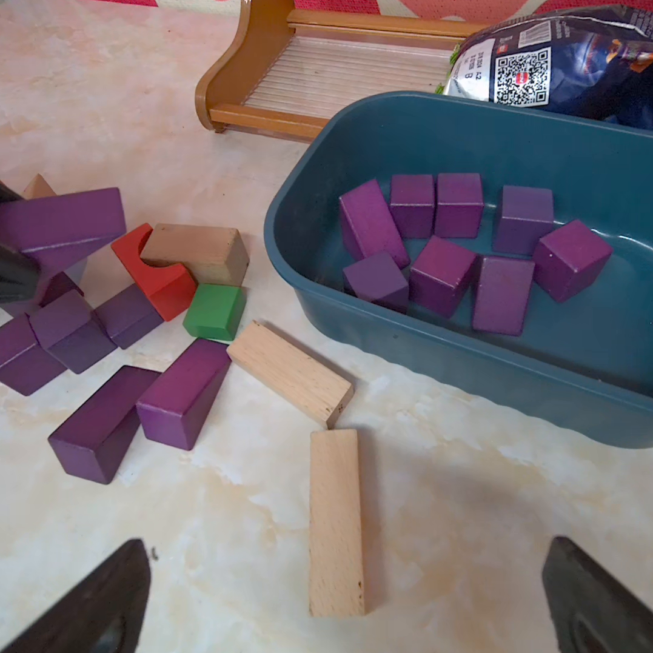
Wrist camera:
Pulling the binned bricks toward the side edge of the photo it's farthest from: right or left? Left.
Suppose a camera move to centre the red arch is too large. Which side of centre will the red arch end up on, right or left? Right.
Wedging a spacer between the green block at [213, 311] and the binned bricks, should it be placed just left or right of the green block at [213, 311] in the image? Right.
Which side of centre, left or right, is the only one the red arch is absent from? Right.
